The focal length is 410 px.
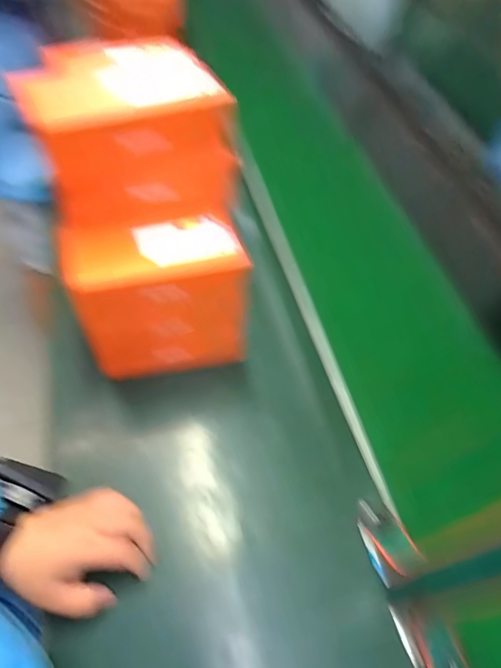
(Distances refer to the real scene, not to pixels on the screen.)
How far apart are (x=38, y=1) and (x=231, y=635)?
93.9 cm

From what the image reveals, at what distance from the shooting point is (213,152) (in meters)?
0.48

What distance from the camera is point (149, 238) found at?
507mm

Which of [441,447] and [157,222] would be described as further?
[441,447]

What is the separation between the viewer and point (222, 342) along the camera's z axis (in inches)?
21.66

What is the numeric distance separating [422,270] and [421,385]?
0.684 feet

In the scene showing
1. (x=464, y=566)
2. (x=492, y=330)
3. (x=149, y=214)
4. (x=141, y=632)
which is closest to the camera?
(x=464, y=566)

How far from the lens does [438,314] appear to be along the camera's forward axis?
2.454ft

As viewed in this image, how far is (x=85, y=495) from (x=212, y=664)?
0.720 feet

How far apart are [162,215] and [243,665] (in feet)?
1.63

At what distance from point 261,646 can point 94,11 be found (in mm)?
1504

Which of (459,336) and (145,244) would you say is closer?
(145,244)

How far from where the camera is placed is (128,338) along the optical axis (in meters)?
0.51

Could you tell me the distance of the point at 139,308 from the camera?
19.02 inches

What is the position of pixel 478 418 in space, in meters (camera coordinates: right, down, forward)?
(0.417, 0.162, 0.754)

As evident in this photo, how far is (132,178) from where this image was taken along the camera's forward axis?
46.5 centimetres

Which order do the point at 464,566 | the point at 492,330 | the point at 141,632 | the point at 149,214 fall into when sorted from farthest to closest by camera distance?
the point at 492,330
the point at 149,214
the point at 141,632
the point at 464,566

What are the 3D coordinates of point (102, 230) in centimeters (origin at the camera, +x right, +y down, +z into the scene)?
(-16.7, -10.9, 48.9)

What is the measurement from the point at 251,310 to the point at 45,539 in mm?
474

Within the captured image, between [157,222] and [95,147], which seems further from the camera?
[157,222]

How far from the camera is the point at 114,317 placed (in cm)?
48.2

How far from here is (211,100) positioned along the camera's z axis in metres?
0.46

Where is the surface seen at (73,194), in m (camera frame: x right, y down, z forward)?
(-0.182, -0.135, 0.451)
